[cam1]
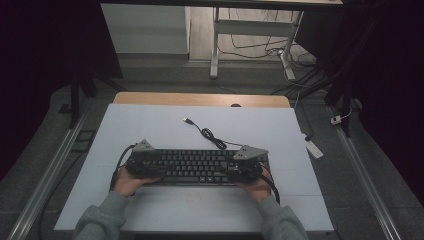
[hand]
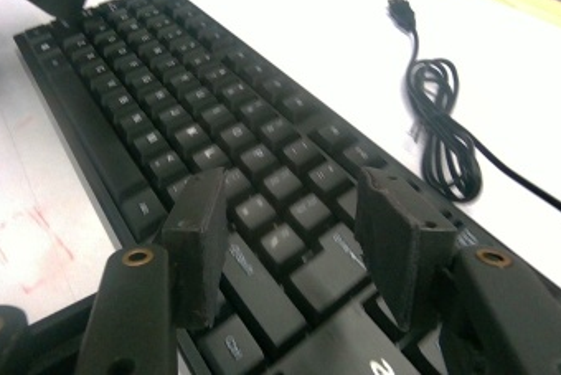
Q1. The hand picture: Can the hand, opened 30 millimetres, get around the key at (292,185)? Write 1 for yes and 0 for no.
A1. 1

